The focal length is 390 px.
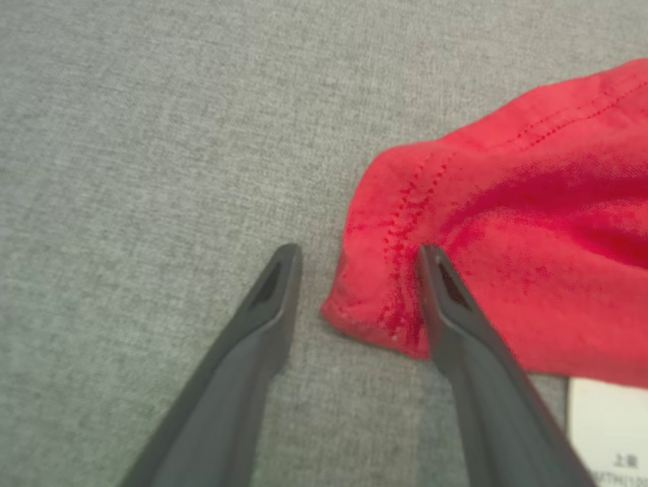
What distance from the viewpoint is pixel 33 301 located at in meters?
0.091

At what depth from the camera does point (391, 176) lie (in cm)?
10.3

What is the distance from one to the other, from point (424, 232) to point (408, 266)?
0.035 feet

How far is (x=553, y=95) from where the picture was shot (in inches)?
4.88

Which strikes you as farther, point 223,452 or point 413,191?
point 413,191

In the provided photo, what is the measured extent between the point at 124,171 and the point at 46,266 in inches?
1.19

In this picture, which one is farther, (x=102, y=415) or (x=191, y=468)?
(x=102, y=415)

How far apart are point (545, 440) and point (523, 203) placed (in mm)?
62

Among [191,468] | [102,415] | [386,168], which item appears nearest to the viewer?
[191,468]

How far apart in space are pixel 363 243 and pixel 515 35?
0.382 feet

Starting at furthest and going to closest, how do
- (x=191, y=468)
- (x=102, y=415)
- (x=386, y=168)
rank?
(x=386, y=168) → (x=102, y=415) → (x=191, y=468)

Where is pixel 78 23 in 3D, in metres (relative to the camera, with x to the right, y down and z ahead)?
(-0.083, -0.074, 0.132)

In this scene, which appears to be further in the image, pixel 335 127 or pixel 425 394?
pixel 335 127

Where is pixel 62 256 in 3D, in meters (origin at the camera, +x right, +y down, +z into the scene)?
(-0.062, 0.003, 0.096)

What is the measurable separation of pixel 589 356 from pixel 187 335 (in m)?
0.094

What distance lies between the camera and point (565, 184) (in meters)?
0.096

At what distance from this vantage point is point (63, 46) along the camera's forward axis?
0.414 feet

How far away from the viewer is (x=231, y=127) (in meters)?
0.115

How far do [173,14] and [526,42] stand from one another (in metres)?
0.133

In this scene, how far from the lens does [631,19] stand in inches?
6.46

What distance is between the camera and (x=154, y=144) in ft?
0.363

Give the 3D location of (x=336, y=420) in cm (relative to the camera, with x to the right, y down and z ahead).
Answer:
(0.3, 3.8, 8.5)

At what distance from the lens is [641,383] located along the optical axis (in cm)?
8.9
